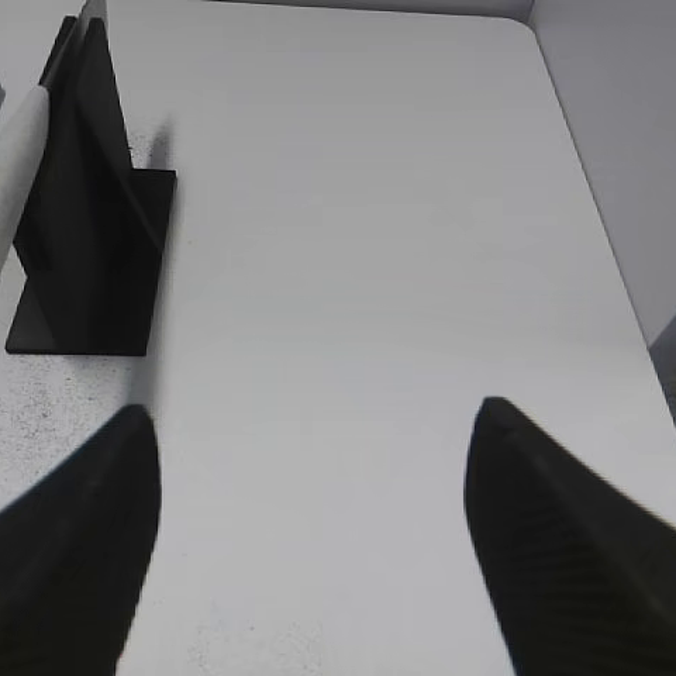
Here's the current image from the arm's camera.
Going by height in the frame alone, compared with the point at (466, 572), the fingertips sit higher.
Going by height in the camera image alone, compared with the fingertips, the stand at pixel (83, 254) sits higher.
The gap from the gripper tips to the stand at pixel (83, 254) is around 29 cm.
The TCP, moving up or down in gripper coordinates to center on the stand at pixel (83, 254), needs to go 5 cm down.
